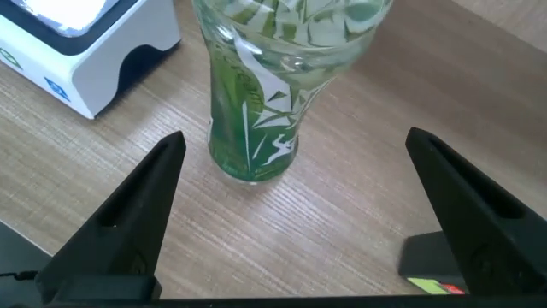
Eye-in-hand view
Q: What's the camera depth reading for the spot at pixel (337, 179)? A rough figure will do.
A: 25 cm
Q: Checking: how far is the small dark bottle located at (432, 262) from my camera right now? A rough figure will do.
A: 20 cm
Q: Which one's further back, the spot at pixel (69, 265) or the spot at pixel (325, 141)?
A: the spot at pixel (325, 141)
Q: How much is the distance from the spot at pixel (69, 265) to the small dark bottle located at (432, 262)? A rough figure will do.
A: 21 cm
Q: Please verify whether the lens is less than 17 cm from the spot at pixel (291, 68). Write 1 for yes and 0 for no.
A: 1
